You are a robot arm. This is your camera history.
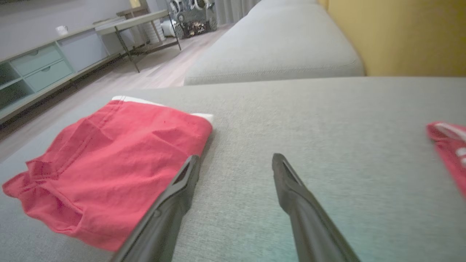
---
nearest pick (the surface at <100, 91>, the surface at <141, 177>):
the surface at <141, 177>
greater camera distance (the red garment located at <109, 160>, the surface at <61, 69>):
the surface at <61, 69>
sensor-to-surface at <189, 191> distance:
3 inches
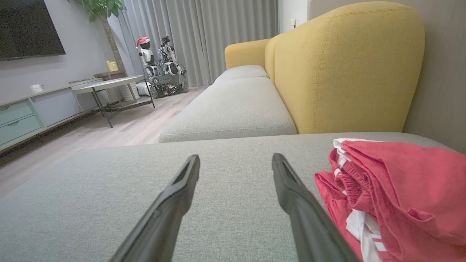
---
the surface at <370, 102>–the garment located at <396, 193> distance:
18 inches
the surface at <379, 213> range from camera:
7 inches
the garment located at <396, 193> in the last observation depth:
7 inches
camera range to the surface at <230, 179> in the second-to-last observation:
7 inches
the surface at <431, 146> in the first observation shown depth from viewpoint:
7 inches
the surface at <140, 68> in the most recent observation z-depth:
143 inches
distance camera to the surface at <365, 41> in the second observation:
18 inches
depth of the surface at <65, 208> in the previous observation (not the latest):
6 inches
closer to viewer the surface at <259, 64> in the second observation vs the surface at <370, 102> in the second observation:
the surface at <370, 102> in the second observation
